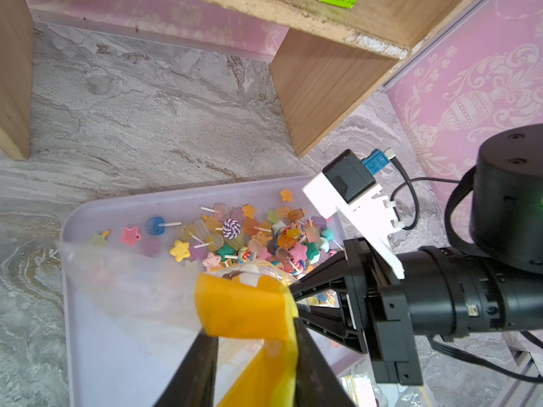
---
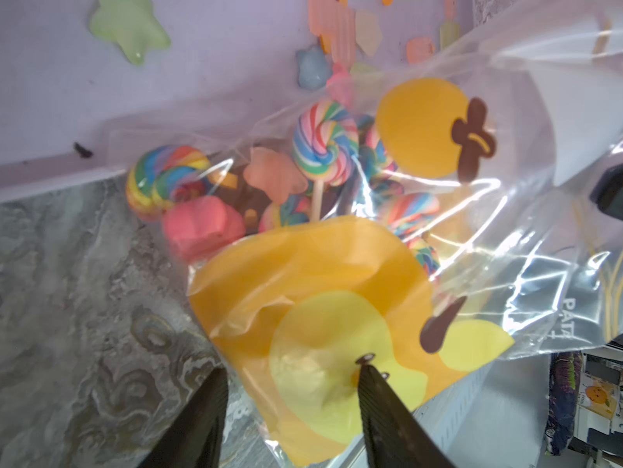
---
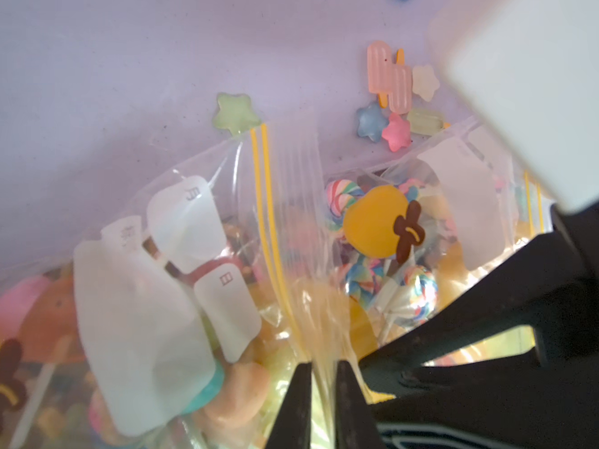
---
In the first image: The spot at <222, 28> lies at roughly 42.4 cm from the camera.
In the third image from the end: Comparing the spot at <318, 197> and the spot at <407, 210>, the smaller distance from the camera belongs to the spot at <318, 197>.
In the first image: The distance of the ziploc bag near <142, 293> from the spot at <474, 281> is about 29.0 cm.
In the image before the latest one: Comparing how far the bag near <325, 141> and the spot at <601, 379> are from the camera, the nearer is the bag near <325, 141>.
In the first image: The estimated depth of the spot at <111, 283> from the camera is 23.0 cm.
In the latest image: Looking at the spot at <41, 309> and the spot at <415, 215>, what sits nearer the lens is the spot at <41, 309>.
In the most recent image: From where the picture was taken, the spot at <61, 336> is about 9.0 cm away.
